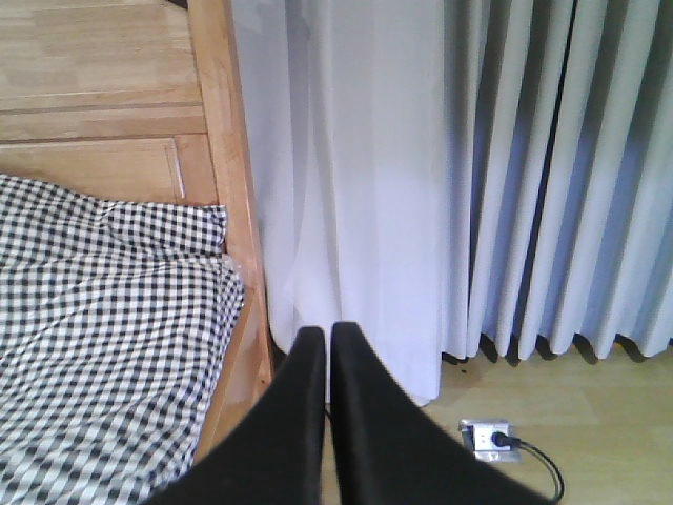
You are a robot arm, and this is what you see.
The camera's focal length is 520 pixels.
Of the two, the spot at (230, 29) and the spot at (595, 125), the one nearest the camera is the spot at (230, 29).
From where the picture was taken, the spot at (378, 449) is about 2.8 inches away.
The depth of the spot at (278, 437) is 2.9 inches.
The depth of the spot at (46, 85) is 37.1 inches.
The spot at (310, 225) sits 44.8 inches from the camera.
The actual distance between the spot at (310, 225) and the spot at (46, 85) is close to 22.2 inches.
